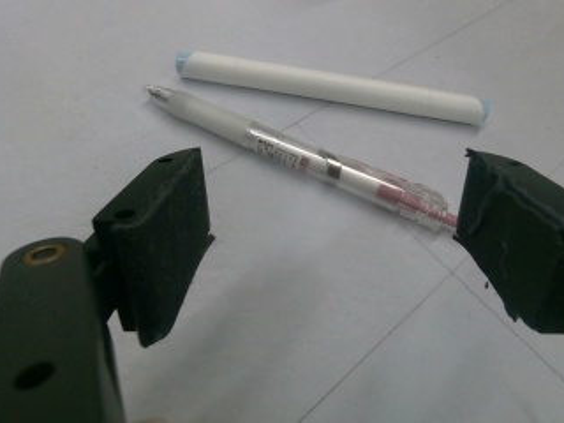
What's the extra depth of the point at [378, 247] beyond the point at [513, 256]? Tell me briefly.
The point at [378, 247] sits 2.3 inches further back.

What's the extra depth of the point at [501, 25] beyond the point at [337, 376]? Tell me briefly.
The point at [501, 25] sits 3.8 inches further back.

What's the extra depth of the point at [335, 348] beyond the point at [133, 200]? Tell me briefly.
The point at [335, 348] sits 1.6 inches further back.

